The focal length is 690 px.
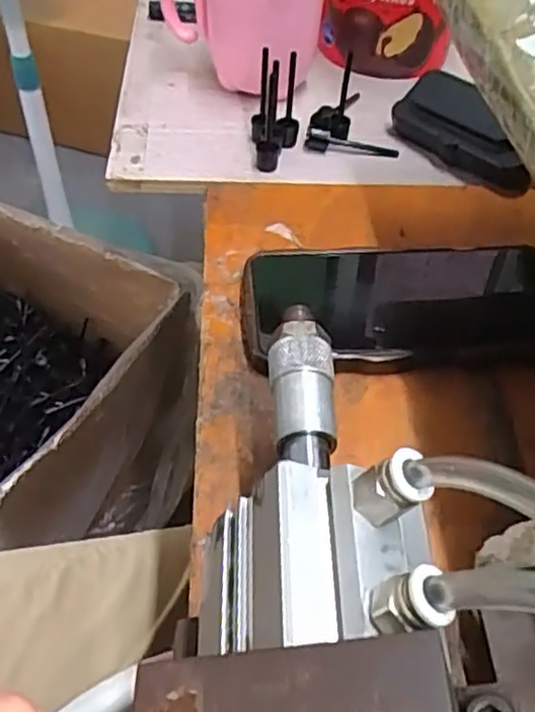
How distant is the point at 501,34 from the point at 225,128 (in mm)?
242

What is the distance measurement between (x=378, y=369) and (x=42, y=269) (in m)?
0.699

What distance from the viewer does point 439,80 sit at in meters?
0.448

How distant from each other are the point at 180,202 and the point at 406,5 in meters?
0.980

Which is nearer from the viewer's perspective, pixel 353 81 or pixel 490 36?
pixel 490 36

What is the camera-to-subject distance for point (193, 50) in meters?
0.513

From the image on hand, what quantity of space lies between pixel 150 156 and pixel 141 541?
10.35 inches

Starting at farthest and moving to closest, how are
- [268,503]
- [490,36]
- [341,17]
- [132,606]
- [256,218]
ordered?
[341,17] > [132,606] > [256,218] > [490,36] > [268,503]

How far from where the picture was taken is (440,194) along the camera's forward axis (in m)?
0.431

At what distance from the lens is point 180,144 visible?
1.503ft

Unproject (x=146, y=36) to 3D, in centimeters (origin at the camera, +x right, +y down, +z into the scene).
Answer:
(-9.9, -26.2, 56.1)

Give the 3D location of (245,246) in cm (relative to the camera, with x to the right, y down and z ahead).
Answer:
(-1.2, -6.3, 39.3)

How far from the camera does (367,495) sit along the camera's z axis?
7.39 inches

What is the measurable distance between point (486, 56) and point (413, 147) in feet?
0.657

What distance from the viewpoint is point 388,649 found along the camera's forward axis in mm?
150

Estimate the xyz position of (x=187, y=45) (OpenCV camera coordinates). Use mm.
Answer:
(-60, -233, 510)

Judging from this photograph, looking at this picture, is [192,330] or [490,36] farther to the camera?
[192,330]

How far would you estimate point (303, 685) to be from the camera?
0.151m

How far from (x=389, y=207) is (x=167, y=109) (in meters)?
0.179

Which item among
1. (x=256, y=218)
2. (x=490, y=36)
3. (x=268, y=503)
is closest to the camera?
(x=268, y=503)

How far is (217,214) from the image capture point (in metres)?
0.410

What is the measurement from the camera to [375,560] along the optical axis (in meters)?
0.180

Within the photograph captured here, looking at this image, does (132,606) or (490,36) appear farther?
(132,606)
